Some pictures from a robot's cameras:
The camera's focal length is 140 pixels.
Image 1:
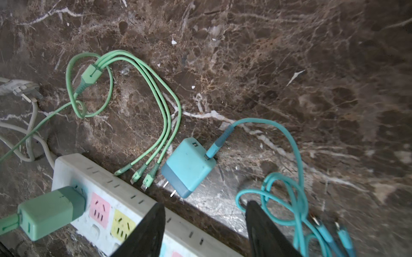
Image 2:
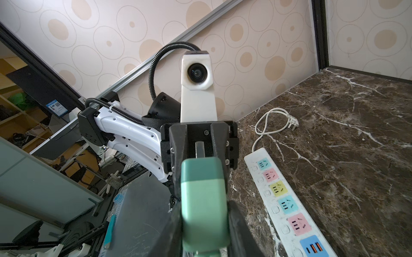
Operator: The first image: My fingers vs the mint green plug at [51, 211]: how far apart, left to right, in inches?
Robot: Left 6.9 in
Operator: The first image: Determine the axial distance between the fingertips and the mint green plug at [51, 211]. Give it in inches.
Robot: 1.6 in
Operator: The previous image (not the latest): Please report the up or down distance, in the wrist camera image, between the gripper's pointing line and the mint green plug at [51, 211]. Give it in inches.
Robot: Down 2.5 in
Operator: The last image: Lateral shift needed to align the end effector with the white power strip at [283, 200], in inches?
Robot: Right 7.5 in
